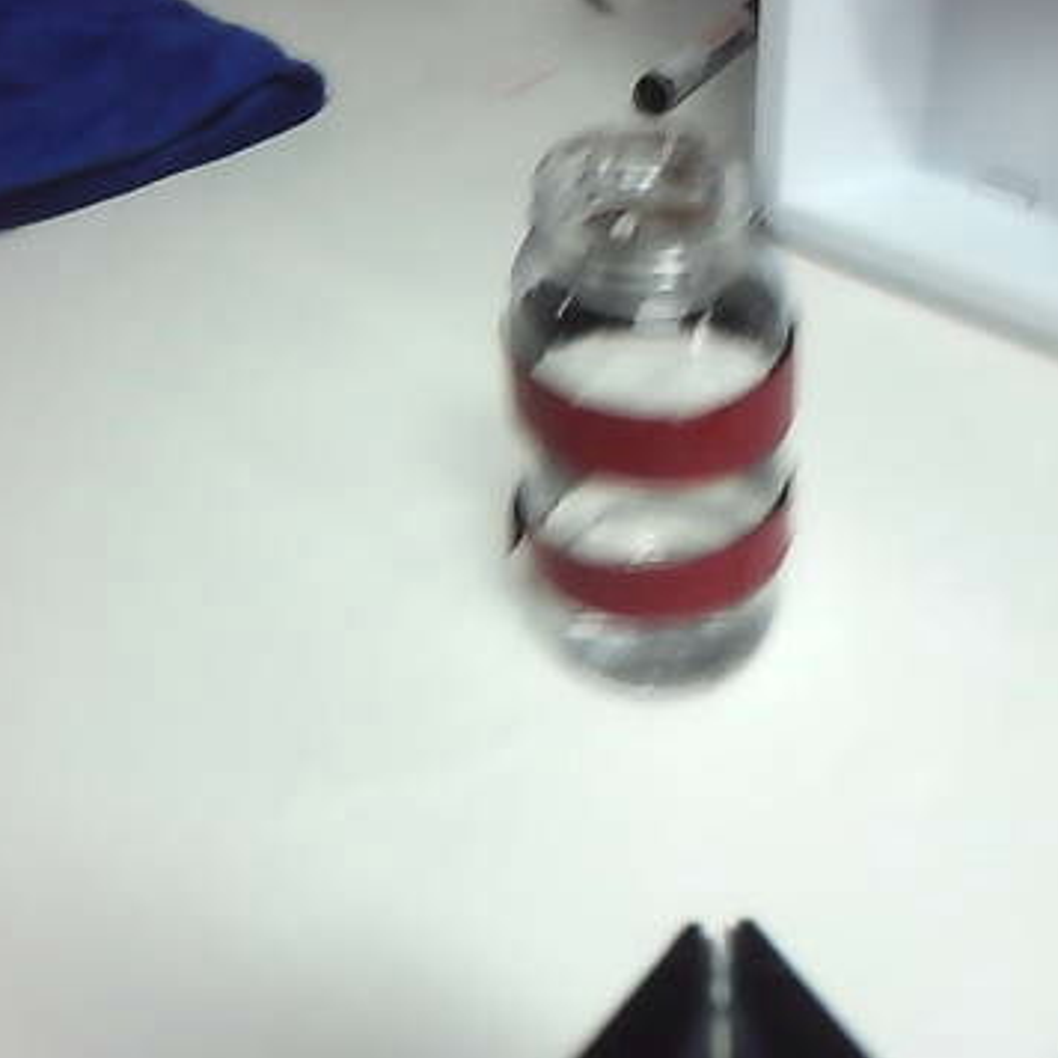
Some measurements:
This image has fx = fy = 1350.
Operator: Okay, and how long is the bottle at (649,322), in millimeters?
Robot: 130 mm
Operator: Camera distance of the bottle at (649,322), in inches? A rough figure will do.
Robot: 11 in
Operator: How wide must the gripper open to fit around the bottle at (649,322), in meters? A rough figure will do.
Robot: 0.06 m
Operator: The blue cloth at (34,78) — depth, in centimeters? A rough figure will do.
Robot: 51 cm
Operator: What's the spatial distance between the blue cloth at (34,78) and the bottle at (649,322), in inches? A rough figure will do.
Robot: 15 in
